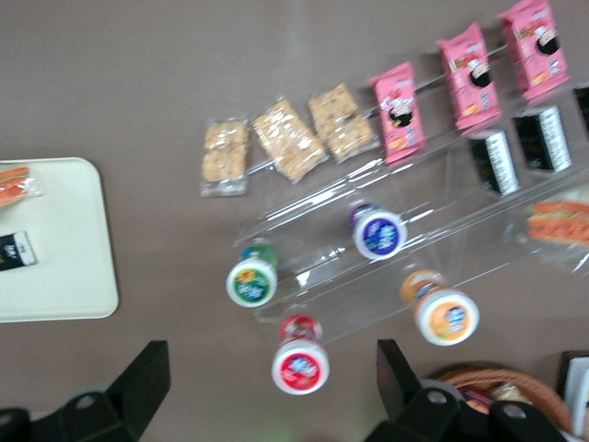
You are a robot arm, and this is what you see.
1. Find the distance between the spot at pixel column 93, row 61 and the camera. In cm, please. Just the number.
53
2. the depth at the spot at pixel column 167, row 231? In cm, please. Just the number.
57
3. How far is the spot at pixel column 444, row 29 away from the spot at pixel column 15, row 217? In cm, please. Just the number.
73
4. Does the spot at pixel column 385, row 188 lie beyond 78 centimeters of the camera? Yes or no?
no
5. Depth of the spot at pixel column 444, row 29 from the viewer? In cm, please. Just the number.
52
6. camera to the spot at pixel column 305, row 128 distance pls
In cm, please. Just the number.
50
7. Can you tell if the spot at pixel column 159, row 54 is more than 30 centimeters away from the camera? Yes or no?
yes
